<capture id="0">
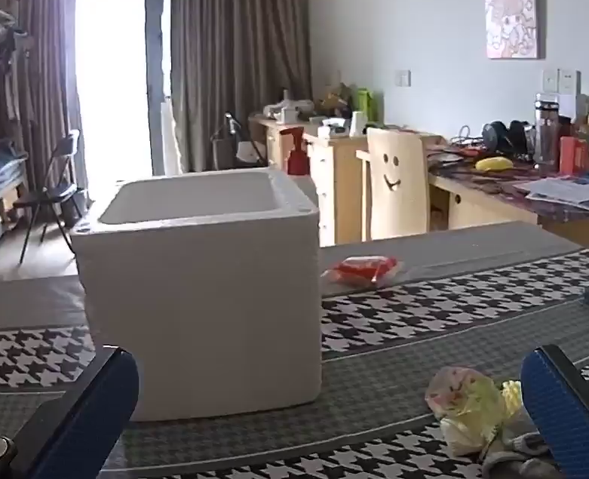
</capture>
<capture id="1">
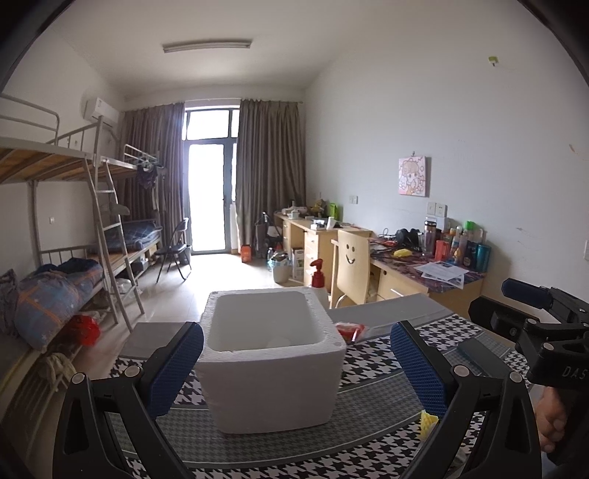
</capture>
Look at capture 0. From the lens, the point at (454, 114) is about 6.7ft away.
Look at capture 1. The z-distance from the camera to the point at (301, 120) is 11.5ft.
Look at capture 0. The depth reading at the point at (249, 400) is 1.2ft.
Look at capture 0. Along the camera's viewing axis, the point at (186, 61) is 11.9ft out.
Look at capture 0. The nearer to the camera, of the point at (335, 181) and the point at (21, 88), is the point at (335, 181).
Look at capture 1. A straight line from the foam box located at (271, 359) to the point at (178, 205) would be 12.2ft long.
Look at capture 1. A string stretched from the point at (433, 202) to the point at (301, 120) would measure 10.2ft.
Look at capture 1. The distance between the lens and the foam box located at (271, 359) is 0.7ft.
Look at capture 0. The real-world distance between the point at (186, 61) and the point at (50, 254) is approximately 6.3ft.
